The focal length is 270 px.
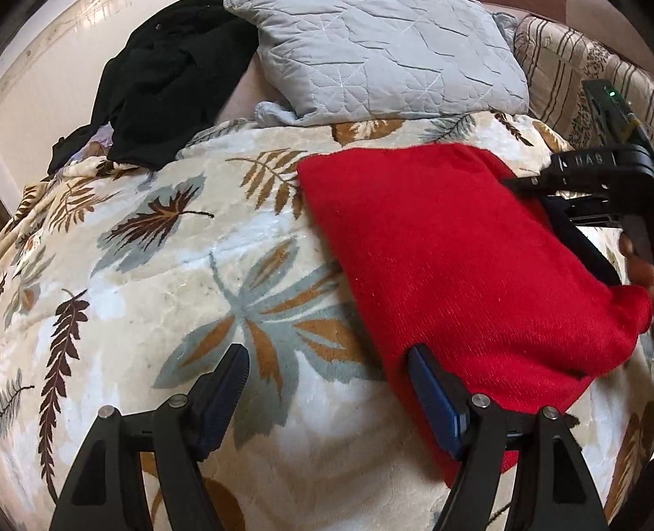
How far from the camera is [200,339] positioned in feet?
0.526

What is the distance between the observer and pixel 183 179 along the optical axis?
0.289m

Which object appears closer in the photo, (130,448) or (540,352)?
(130,448)

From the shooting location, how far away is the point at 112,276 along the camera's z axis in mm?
192

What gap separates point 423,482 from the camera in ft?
0.327

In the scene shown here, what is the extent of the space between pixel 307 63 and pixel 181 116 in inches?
8.87

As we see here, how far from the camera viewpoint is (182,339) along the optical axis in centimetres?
15.9

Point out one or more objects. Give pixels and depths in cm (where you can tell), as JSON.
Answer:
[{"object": "striped cushion", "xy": [561, 64]}, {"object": "grey quilted pillow", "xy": [384, 51]}, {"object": "red garment", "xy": [466, 258], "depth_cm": 13.3}]

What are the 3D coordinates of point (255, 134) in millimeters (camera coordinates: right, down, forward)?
(-99, -186, 332)

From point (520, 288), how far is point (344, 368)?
4.40 inches

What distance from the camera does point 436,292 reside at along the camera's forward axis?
12.7 centimetres

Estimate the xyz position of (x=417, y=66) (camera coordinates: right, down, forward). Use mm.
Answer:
(140, -313, 309)

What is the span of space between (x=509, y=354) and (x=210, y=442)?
12.8 centimetres

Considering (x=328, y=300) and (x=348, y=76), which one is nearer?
(x=328, y=300)

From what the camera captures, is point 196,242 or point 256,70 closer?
point 196,242

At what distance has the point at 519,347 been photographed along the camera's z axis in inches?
3.82

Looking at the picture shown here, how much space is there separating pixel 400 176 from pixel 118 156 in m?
0.450

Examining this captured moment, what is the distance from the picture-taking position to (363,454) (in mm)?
115
